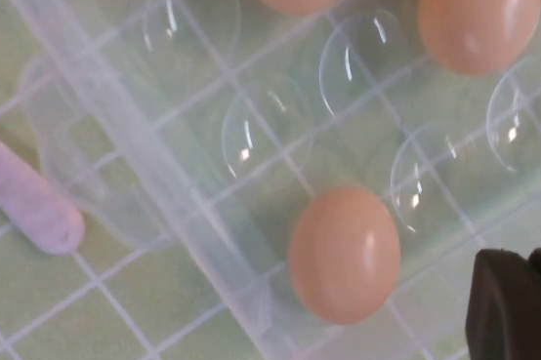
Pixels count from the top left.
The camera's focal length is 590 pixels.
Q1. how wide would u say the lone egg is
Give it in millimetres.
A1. 43 millimeters

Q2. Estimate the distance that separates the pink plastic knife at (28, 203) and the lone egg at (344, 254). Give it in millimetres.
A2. 130 millimeters

